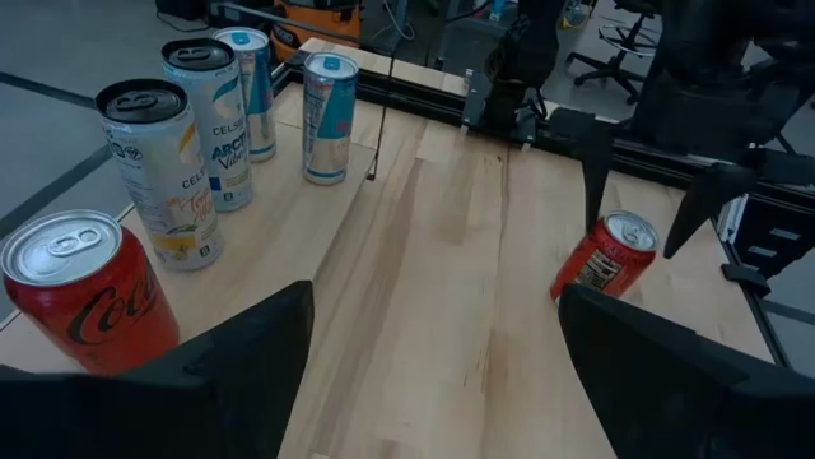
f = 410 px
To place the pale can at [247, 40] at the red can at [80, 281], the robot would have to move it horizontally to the left in the image.
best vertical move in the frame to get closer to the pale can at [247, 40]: up
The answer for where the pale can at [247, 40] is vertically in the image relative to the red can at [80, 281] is up.
